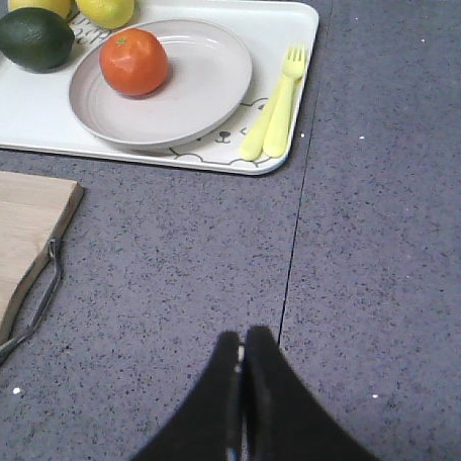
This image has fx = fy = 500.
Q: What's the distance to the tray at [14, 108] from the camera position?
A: The camera is 0.565 m from the tray at [14, 108].
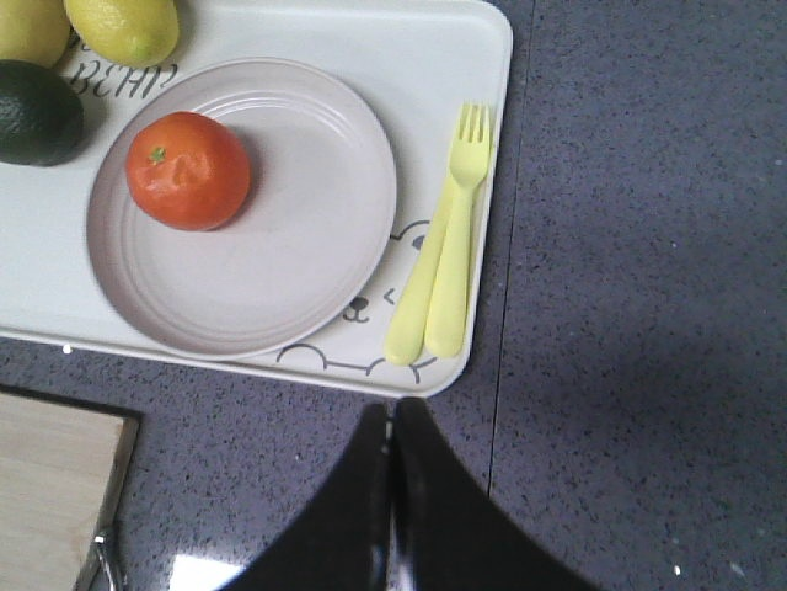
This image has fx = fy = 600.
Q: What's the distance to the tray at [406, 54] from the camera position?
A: The camera is 0.412 m from the tray at [406, 54].
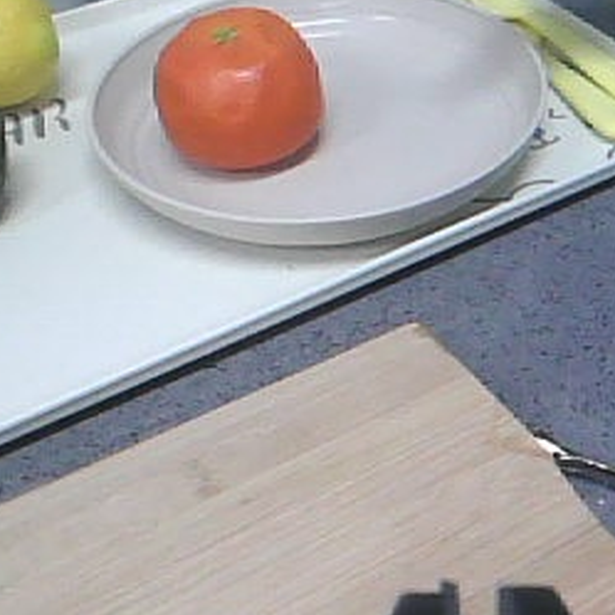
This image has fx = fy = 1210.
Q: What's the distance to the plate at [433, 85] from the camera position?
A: The camera is 0.582 m from the plate at [433, 85].
